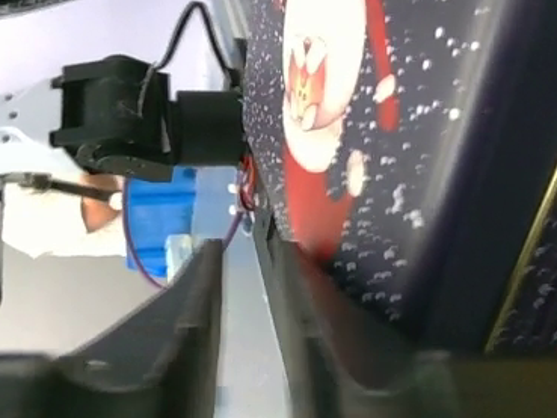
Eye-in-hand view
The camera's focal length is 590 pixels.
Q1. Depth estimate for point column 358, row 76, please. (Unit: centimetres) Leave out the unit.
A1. 11.7

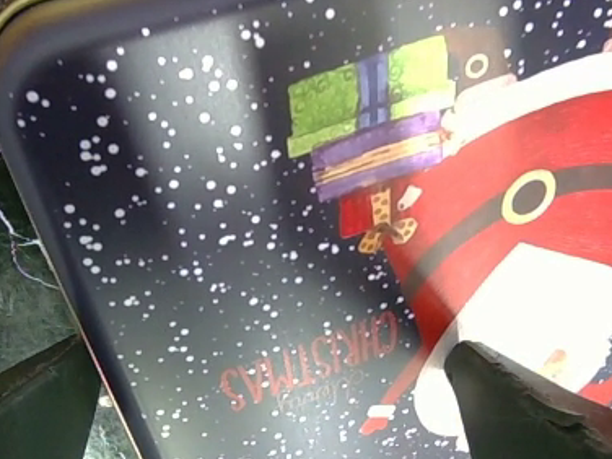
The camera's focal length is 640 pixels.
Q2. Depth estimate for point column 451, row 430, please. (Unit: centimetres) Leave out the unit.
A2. 16.4

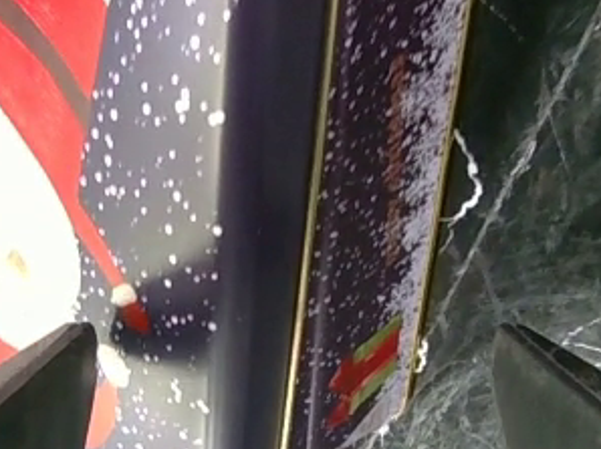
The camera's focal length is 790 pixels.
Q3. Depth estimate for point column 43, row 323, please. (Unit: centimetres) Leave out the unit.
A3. 16.9

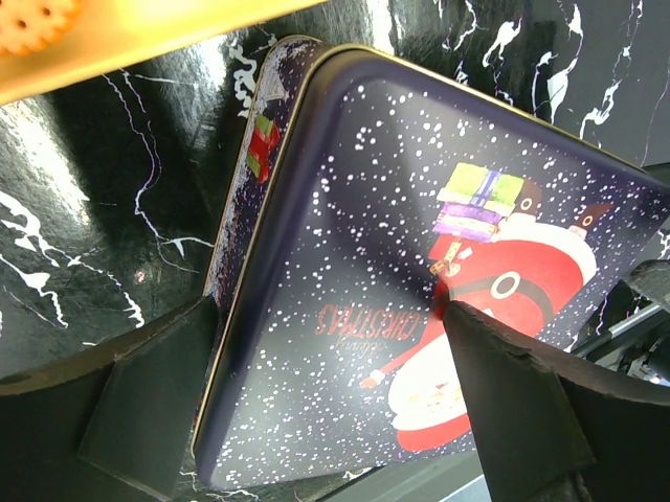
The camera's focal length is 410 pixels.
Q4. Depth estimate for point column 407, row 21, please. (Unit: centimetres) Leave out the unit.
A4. 15.8

